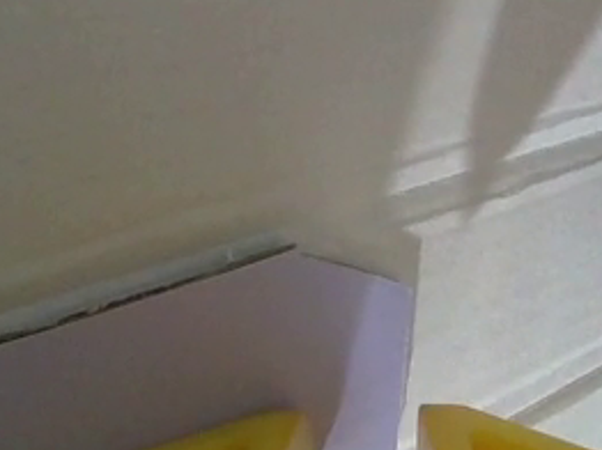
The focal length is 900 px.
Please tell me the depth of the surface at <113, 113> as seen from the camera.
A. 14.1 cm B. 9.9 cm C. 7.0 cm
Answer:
C
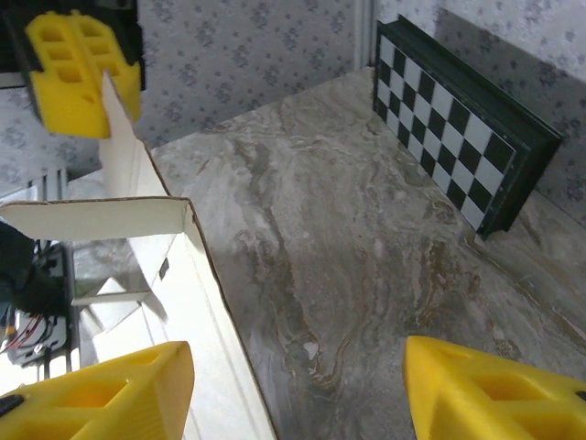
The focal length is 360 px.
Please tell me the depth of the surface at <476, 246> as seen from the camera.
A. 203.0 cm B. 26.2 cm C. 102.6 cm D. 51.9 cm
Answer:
D
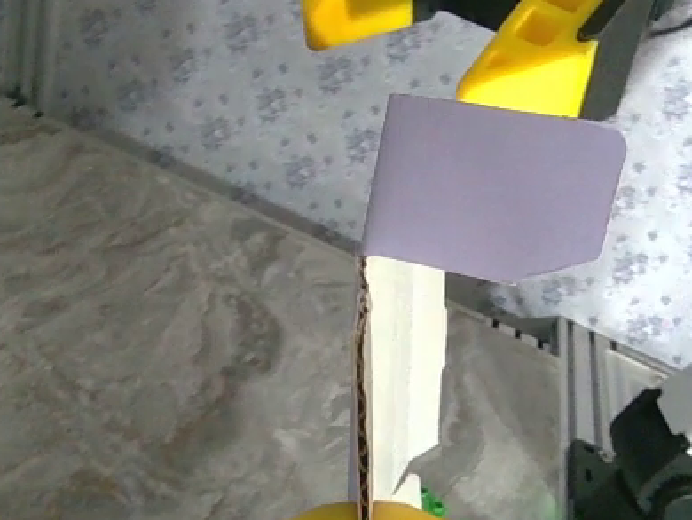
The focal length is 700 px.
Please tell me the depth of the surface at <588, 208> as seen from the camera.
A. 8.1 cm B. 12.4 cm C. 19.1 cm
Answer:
A
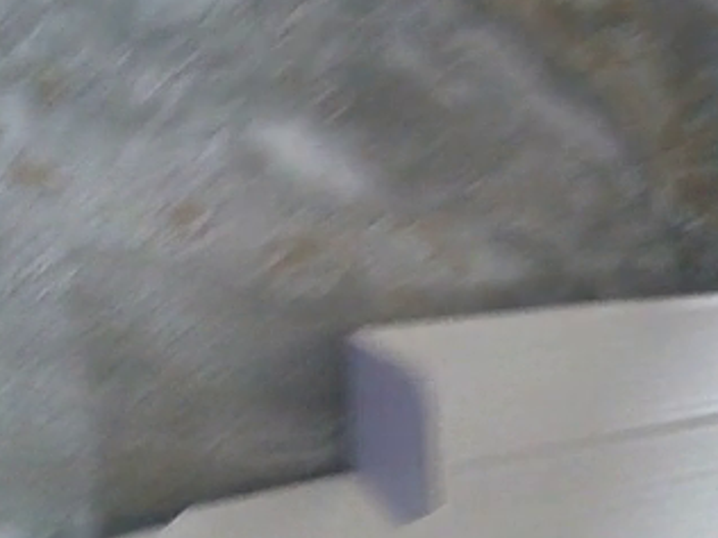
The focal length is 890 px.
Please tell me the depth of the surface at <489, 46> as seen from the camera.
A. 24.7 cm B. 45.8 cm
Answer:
A
